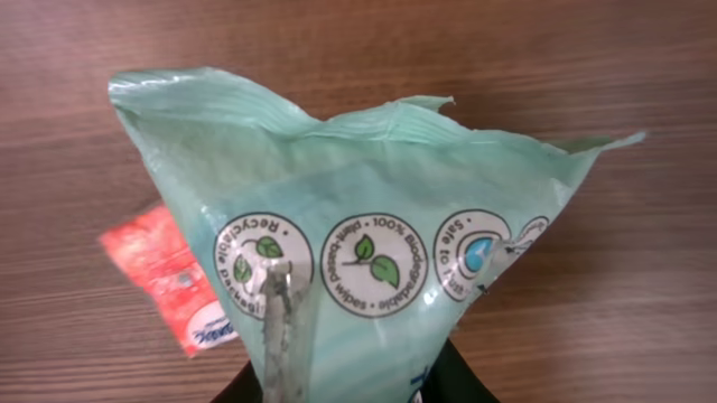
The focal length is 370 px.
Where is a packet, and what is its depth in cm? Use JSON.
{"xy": [146, 245], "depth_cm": 15.4}
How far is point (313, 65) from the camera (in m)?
0.16
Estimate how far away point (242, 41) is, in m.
0.16
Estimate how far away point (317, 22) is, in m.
0.15
